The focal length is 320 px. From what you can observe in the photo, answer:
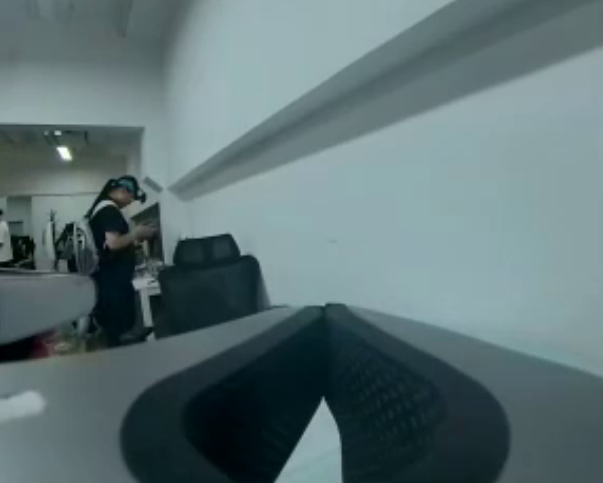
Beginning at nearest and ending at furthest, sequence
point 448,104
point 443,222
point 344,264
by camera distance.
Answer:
point 448,104 → point 443,222 → point 344,264

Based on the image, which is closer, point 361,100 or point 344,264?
point 361,100

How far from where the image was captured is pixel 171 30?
247.1 centimetres

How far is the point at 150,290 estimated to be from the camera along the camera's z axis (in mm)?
2064

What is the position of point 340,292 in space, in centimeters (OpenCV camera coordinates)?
(14.6, 19.5, 123.4)

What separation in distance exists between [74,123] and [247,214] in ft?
7.229

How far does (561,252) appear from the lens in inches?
22.17

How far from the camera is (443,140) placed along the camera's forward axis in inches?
29.32

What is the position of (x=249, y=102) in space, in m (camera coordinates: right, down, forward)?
(-0.233, -0.588, 1.276)

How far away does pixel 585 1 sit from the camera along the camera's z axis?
1.220ft

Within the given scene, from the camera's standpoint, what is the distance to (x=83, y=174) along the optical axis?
624.8 cm

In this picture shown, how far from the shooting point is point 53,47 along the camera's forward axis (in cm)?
233.1

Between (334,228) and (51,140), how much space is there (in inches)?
265.97

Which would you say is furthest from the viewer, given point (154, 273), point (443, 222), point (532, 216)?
point (154, 273)

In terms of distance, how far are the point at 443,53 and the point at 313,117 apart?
23.71 inches

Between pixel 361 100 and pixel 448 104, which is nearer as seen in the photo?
pixel 448 104

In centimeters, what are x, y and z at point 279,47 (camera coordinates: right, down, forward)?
(-9.3, -70.1, 102.3)

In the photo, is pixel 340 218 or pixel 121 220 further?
pixel 121 220

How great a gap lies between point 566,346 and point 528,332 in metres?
0.093

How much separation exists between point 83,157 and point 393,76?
7.495 meters

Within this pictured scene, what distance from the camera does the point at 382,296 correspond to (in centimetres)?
104.7

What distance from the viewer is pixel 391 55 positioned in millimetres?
721

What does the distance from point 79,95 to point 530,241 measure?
11.719 feet
